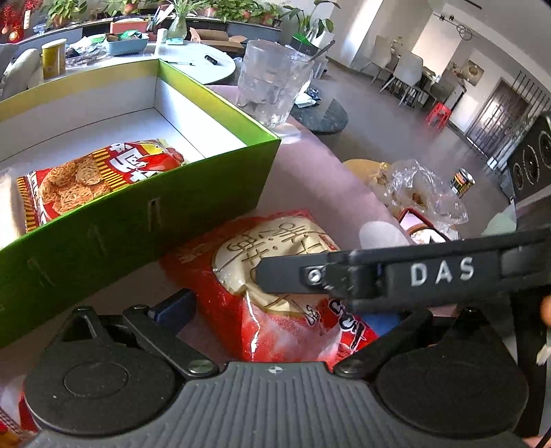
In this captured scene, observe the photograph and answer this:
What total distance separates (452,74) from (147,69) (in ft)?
19.681

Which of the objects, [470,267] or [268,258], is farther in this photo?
[268,258]

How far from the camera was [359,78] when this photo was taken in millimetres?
3647

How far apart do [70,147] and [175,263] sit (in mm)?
183

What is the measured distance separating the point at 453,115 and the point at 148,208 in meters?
6.250

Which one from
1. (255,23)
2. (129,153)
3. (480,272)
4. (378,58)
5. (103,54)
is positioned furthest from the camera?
(378,58)

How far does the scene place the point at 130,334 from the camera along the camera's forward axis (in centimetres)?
7.8

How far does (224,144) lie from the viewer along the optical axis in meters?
0.213

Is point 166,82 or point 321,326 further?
point 166,82

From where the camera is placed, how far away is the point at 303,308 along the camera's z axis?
0.129 m

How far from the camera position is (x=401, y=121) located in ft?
9.367

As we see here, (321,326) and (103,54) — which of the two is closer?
(321,326)

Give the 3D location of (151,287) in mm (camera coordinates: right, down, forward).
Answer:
(-79, 35, 148)

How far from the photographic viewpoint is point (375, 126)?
2300mm

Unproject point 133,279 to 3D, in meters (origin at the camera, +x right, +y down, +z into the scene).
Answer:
(-0.091, 0.030, 0.146)

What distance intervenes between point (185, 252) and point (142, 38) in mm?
959

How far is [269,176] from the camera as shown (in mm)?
252

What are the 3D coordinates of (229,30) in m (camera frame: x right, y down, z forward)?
(-0.440, -1.921, 1.890)

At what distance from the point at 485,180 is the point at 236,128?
177.76 inches

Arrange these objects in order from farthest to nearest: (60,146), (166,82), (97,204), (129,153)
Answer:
(166,82) → (60,146) → (129,153) → (97,204)

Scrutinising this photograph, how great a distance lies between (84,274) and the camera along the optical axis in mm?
111

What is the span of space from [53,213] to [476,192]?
3.586 m

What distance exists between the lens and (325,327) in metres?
0.129
